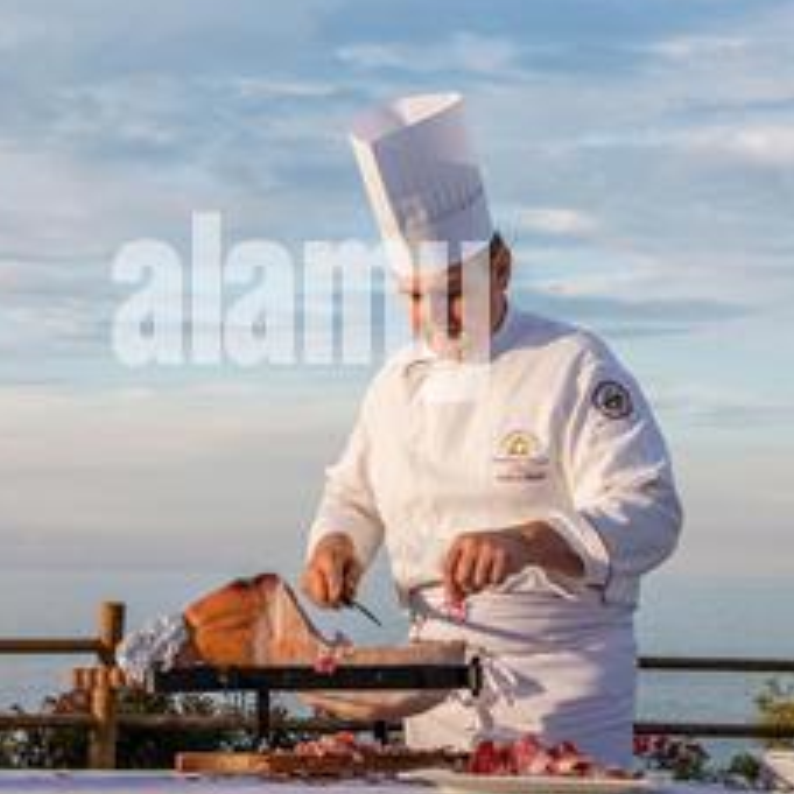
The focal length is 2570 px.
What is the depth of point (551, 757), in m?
3.676
